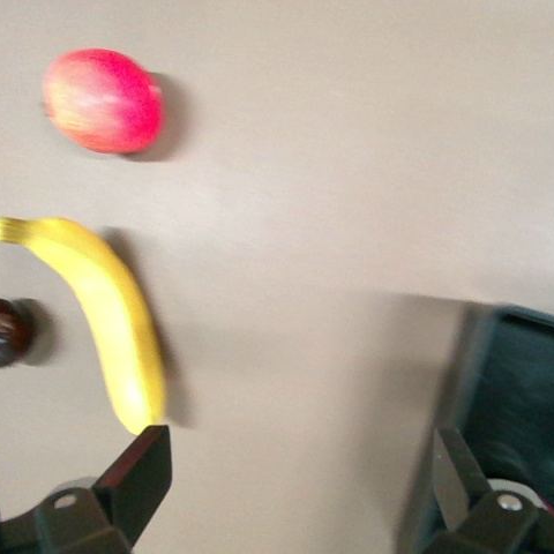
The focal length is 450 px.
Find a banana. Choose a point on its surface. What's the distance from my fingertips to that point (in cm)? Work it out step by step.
Where the fingertips would meet: at (302, 451), depth ≈ 16.4 cm
Banana: at (104, 287), depth ≈ 35.3 cm
Ahead = object depth − fingertip depth = 35.3 − 16.4 = 18.9 cm
Right of the fingertips ≈ -16.9 cm
Down from the fingertips ≈ -5.7 cm
Total distance = √(ahead² + right² + down²) = √(18.9² + (-16.9)² + (-5.7)²) = 26.0 cm
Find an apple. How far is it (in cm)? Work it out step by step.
Location: (102, 100)
Edge pixels: (103, 50), (103, 151)
Size in pixels = 151 − 50 = 101 px
Real size ≈ 7.0 cm
Distance from the camera = focal length × real size ÷ size in pixels = 450 × 7.0 ÷ 101 = 31.2 cm
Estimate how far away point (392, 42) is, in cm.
35.0
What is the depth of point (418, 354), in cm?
36.5
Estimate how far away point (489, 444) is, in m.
0.360
